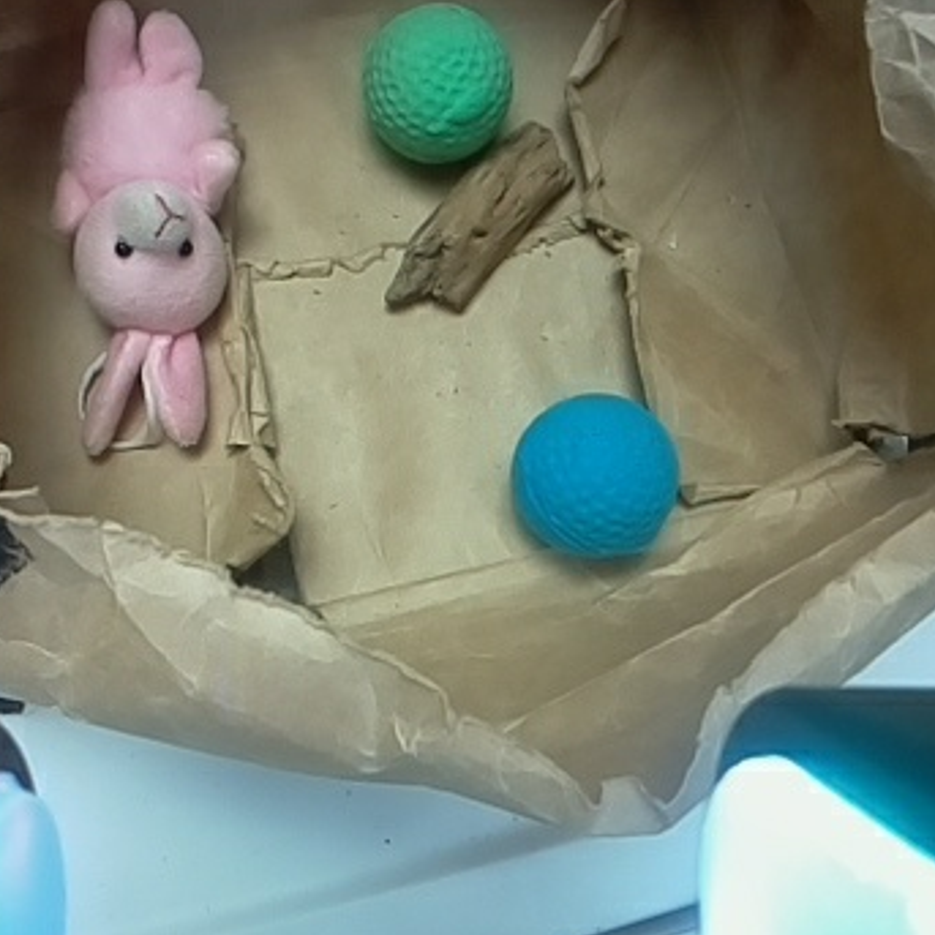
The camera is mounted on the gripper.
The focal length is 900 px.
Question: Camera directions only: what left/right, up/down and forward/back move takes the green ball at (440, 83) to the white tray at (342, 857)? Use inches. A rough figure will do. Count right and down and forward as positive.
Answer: [-1, +8, +0]

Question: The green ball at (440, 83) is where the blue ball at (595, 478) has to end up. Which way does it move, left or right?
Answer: left

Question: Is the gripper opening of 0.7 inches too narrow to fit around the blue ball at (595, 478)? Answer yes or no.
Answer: Yes

